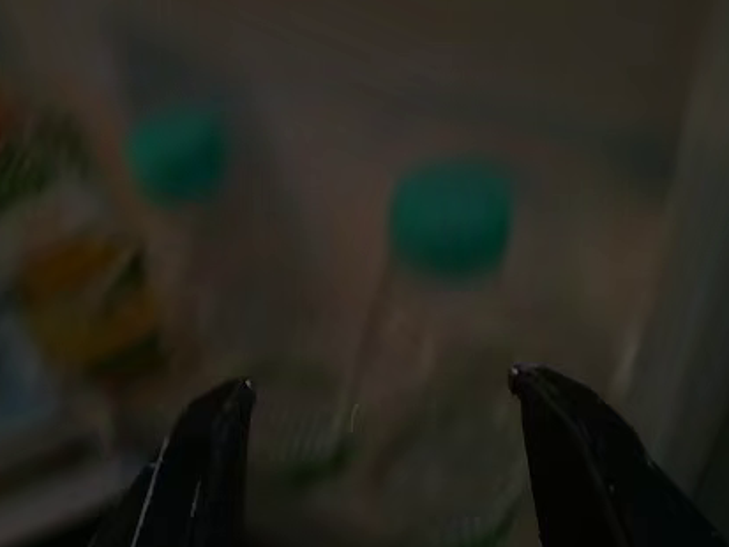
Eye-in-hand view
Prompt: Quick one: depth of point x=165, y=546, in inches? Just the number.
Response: 2.8

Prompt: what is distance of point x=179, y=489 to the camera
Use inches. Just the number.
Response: 3.1

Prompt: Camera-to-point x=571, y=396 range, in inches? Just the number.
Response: 3.9

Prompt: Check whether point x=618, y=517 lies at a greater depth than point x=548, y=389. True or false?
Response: False

